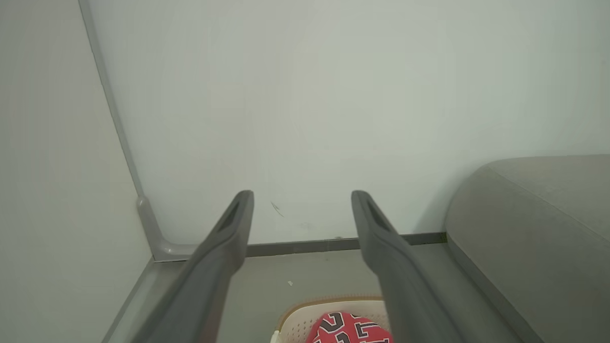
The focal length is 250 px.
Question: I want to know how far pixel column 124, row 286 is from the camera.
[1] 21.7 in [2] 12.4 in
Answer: 1

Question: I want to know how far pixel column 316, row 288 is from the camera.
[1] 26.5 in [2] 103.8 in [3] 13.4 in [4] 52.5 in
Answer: 1

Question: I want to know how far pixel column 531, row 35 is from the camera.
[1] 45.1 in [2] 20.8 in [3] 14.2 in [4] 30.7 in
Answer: 2

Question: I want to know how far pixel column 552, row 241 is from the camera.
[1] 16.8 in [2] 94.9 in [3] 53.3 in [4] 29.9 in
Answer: 1

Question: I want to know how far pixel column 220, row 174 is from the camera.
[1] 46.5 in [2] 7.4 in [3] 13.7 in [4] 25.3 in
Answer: 4

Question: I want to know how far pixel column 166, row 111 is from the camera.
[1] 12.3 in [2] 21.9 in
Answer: 2

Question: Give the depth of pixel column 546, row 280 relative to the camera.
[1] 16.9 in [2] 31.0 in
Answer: 1

